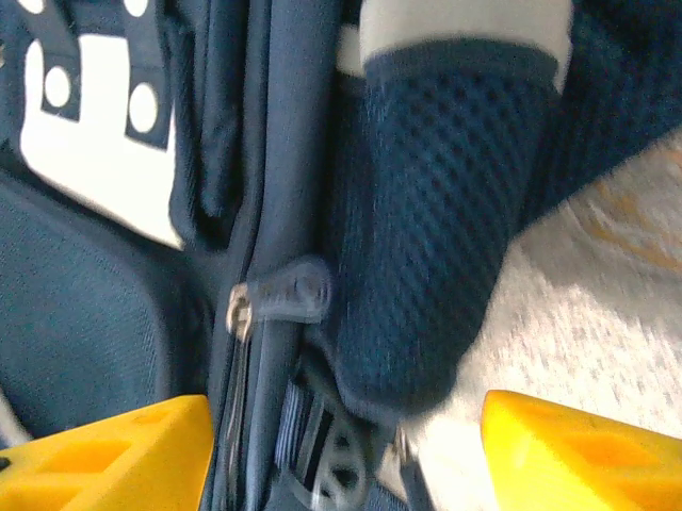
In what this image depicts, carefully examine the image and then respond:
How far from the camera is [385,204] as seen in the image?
8.0cm

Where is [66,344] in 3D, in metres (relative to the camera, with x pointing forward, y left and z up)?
(0.161, 0.108, -0.035)

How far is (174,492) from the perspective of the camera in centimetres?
7.4

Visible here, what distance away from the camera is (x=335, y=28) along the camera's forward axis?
0.091 meters

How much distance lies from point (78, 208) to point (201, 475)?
120 millimetres

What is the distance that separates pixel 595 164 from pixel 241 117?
0.087 metres

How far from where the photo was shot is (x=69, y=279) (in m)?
0.153

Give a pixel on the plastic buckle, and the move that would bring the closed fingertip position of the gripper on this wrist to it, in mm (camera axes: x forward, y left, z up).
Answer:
(331, 468), offset (4, 4, -15)

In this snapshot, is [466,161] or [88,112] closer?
[466,161]

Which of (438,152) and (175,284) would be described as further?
(175,284)

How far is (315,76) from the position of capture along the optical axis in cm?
9.3

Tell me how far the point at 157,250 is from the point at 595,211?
13.7cm

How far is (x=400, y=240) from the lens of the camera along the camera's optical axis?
3.10 inches

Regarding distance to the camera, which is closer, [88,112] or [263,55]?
[263,55]

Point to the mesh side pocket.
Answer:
(426, 245)

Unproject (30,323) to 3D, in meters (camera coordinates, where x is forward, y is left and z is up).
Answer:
(0.175, 0.133, -0.029)

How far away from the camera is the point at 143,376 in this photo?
0.446ft

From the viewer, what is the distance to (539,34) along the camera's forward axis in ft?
0.225

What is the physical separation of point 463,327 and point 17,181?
195 millimetres
